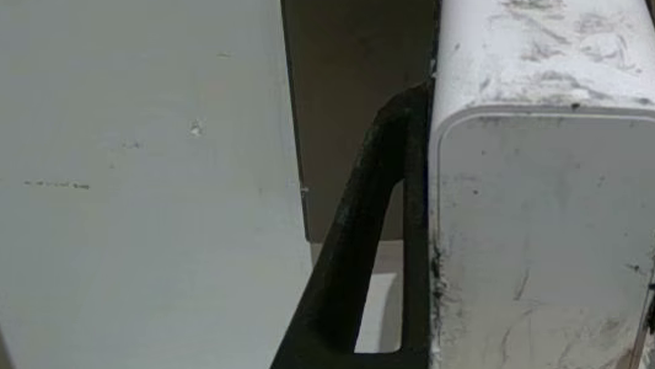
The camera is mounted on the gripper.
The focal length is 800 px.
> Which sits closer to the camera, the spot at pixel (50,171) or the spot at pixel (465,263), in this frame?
spot at pixel (465,263)
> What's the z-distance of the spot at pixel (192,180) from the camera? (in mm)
171
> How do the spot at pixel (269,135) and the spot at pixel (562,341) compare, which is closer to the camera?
spot at pixel (562,341)
